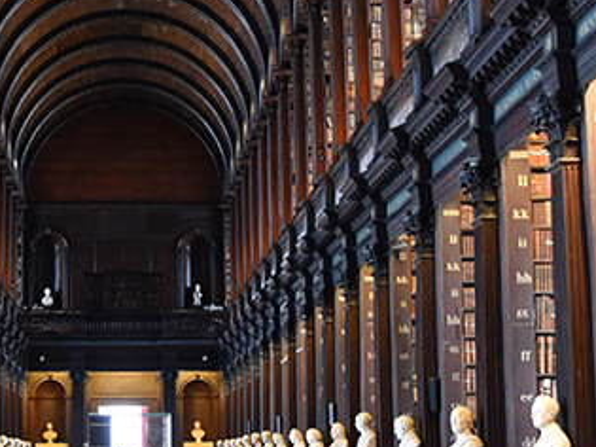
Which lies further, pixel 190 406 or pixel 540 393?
pixel 190 406

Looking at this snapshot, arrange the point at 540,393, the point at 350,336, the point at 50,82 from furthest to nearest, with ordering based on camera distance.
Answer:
the point at 50,82
the point at 350,336
the point at 540,393

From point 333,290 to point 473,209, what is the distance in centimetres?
702

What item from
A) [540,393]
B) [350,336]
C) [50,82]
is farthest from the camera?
[50,82]

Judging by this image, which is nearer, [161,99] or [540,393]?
[540,393]

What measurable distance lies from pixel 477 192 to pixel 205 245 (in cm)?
2615

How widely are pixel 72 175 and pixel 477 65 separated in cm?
2703

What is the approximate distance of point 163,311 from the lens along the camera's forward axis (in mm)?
32816

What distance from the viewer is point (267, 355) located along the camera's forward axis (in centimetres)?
2342

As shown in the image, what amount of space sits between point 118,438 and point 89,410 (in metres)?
24.4

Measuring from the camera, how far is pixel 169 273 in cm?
3482

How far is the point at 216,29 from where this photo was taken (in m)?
29.0

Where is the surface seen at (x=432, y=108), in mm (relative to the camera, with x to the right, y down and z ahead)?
(1055, -918, 10754)

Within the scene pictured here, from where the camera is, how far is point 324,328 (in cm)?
1713

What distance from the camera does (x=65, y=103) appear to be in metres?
35.2

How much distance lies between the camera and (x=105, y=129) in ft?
118

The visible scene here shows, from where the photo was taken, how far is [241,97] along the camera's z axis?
99.0ft

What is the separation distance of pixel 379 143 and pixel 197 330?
19.9 meters

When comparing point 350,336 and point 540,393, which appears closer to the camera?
point 540,393

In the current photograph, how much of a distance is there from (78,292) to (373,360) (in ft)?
70.5

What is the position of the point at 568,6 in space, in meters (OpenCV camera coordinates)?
(1.61, -1.31, 8.20)

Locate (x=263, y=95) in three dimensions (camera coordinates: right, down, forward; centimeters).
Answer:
(-75, -255, 2619)

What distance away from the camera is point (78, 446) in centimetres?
3023
